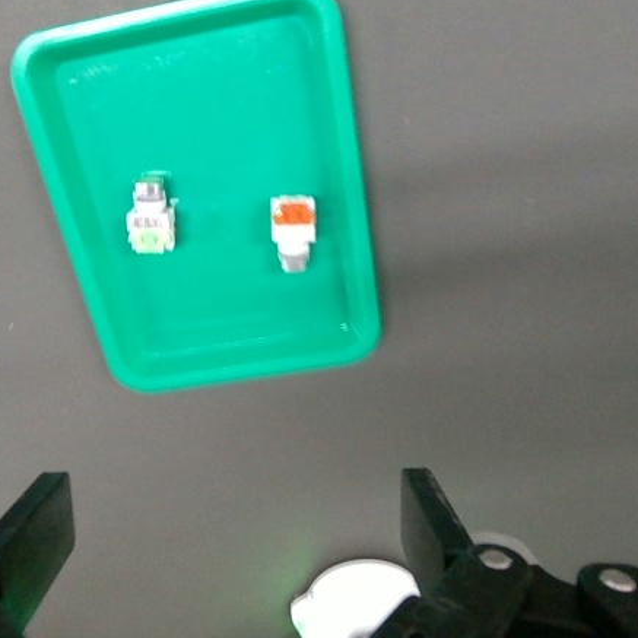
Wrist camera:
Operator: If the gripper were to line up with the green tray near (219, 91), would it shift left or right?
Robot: left
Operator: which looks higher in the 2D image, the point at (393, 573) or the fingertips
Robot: the fingertips
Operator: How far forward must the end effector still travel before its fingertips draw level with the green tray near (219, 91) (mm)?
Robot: 332
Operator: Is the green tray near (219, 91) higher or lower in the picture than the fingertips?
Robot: higher
